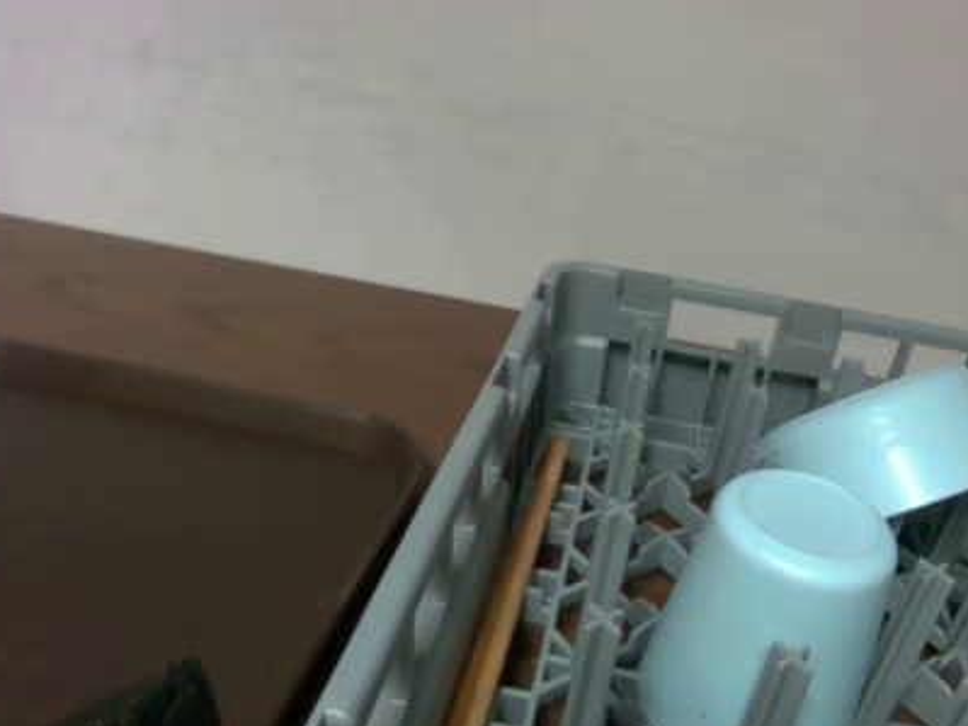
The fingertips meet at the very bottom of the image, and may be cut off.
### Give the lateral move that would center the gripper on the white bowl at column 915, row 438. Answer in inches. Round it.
My estimate is 5 in right.

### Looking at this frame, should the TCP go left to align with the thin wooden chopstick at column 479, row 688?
yes

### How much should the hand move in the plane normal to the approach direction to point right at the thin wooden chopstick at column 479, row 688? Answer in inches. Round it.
You'd move 1 in left and 5 in down.

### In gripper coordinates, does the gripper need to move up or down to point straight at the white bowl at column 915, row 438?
Shift down.

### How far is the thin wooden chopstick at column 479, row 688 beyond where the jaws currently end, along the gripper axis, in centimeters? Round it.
Roughly 14 cm.

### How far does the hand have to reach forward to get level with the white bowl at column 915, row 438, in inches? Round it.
8 in forward.

